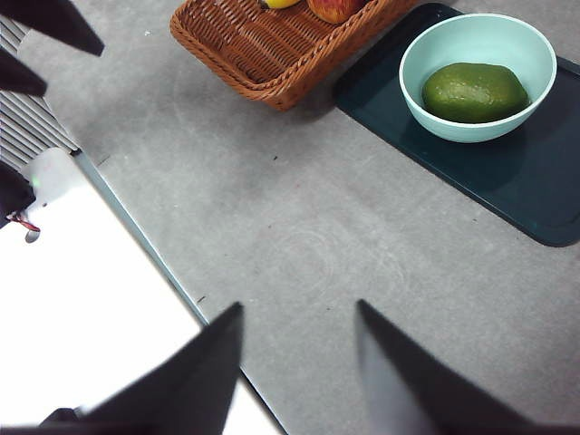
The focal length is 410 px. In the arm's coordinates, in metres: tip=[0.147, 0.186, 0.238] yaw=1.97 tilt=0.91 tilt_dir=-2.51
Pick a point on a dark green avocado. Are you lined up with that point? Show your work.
Dark green avocado: pixel (474, 91)
Going straight down, the gripper lands at: (378, 392)
Gap right in the picture ≈ 0.103 m
Gap up in the picture ≈ 0.219 m
Picture right, in the arm's axes = (cos(yaw), sin(yaw)) = (cos(1.97), sin(1.97)) = (-0.389, 0.921)
Picture up, in the arm's axes = (-sin(yaw), cos(yaw)) = (-0.921, -0.389)
Move = gap right × picture right + gap up × picture up = 0.103 × (-0.389, 0.921) + 0.219 × (-0.921, -0.389) = (-0.242, 0.010) m
Target = tip + move = (0.147, 0.186) + (-0.242, 0.010) = (-0.095, 0.196) m
Length of the move = √((-0.242)² + 0.010²) = 0.242 m
Lined up (within 0.02 m)? 0.242 ≥ 0.02, so no
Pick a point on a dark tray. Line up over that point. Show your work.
Dark tray: pixel (544, 172)
Going straight down, the gripper lands at: (378, 392)
Gap right in the picture ≈ 0.151 m
Gap up in the picture ≈ 0.165 m
Picture right, in the arm's axes = (cos(yaw), sin(yaw)) = (cos(1.97), sin(1.97)) = (-0.389, 0.921)
Picture up, in the arm's axes = (-sin(yaw), cos(yaw)) = (-0.921, -0.389)
Move = gap right × picture right + gap up × picture up = 0.151 × (-0.389, 0.921) + 0.165 × (-0.921, -0.389) = (-0.211, 0.075) m
Target = tip + move = (0.147, 0.186) + (-0.211, 0.075) = (-0.064, 0.261) m
Length of the move = √((-0.211)² + 0.075²) = 0.224 m
Already lined up (within 0.02 m)? 0.224 ≥ 0.02, so no
